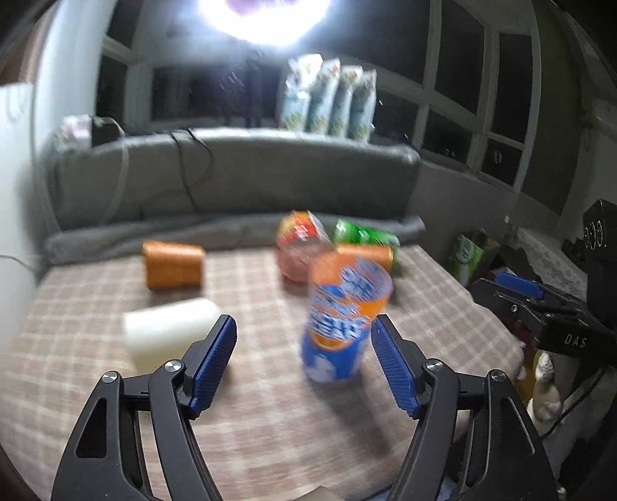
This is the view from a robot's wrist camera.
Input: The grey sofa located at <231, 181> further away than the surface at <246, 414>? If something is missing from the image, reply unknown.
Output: yes
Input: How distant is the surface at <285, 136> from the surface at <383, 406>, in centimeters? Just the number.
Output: 43.4
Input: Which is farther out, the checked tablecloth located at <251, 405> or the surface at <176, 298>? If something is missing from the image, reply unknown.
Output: surface at <176, 298>
